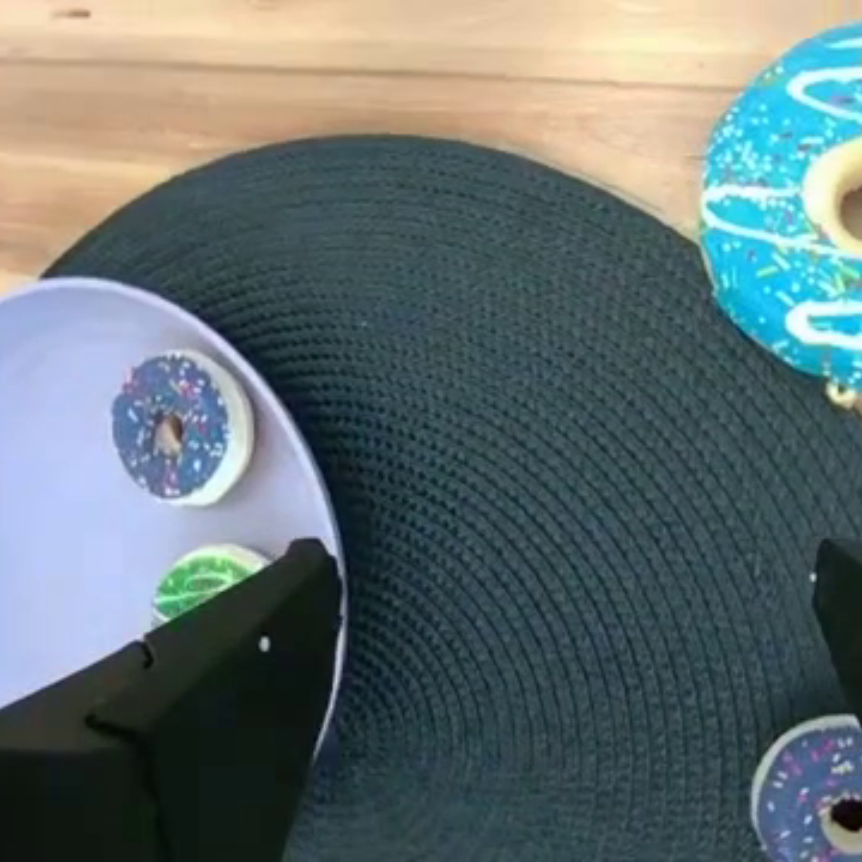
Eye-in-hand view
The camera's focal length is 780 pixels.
Carrying the small purple donut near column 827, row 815 to the lavender plate near column 22, row 547 means a horizontal move to the left in the frame.
best vertical move in the frame to get closer to the small purple donut: down
